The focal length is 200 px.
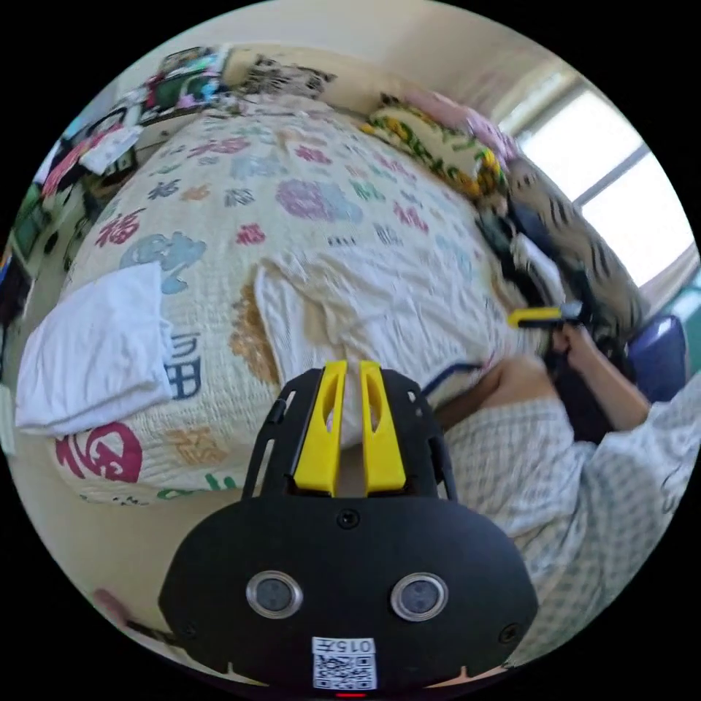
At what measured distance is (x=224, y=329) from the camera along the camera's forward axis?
0.228 metres

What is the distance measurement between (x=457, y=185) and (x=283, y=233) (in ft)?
4.259

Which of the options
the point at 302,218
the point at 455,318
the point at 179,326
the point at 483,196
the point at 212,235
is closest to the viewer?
the point at 179,326

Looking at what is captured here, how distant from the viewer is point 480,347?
1.384 ft

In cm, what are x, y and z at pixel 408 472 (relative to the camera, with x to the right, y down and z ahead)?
(1.8, 3.9, 6.2)

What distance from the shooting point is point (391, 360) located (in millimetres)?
310

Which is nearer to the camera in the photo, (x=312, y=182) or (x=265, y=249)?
(x=265, y=249)

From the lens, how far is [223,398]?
20.1 cm

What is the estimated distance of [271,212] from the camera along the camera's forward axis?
1.026 feet

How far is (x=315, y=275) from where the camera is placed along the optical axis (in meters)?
0.302

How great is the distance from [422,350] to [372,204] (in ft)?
1.312

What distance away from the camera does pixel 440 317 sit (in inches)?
15.31

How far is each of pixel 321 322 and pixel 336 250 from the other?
155 millimetres

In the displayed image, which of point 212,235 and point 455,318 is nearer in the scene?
point 212,235

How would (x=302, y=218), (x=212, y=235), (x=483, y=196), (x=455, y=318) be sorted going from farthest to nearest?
(x=483, y=196)
(x=455, y=318)
(x=302, y=218)
(x=212, y=235)

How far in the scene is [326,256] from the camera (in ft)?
1.059

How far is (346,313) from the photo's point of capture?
30.0 cm

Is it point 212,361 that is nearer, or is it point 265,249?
point 212,361

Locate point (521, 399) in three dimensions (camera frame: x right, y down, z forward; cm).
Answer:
(31.1, 7.7, 30.1)

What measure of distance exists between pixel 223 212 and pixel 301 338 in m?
0.297

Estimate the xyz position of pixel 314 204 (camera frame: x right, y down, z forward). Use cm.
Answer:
(-8.6, -32.6, 36.1)

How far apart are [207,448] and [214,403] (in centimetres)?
6.1

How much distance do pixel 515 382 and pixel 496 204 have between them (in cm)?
124.2
